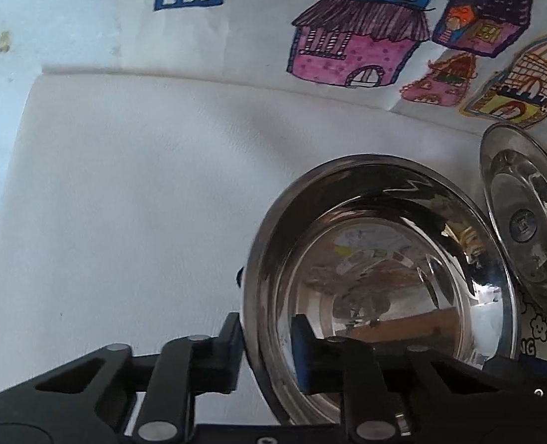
Does the gap between the lens and pixel (538, 36) exceed 31cm? (Y/N)

N

Give the depth of pixel (511, 12) relative to the camera. Tell me briefly.

The camera depth at pixel (511, 12) is 15.9cm.

Let me know the depth of pixel (209, 254). Tell me briefly.

The camera depth at pixel (209, 254) is 18.0cm.

Is it the case that pixel (160, 270) lies farther from the camera than pixel (209, 83)? (Y/N)

N

Work out how far pixel (395, 201) is from the camera's viewpoint. Tell me briefly.

The distance between the lens and pixel (395, 201) is 18.7cm.

the depth at pixel (88, 95)? Tell me briefly.

The image puts pixel (88, 95) at a depth of 19.2cm.

distance pixel (511, 12) and pixel (395, 201)
Tell me briefly.

Measured point to point, pixel (511, 12) and pixel (395, 201) are 13.9cm apart.

How far is it from pixel (160, 270) over to pixel (209, 254)? Tell me briefly.

Pixel (160, 270) and pixel (209, 254) sit about 2.5cm from each other.

